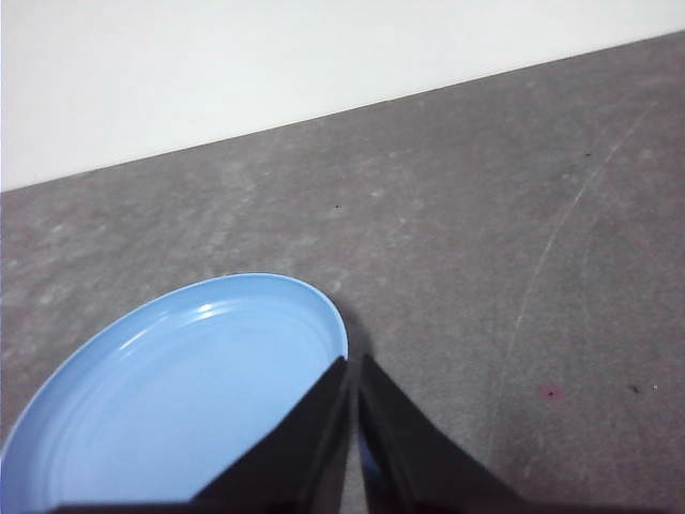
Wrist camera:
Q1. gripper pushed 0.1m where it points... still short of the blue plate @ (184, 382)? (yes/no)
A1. yes

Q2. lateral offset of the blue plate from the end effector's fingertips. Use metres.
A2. The left/right gap between the gripper fingers and the blue plate measures 0.108m left.

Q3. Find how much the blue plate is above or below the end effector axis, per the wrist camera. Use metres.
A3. In end-effector coordinates, the vertical delta from the gripper's pointing axis to the blue plate is 0.117m down.

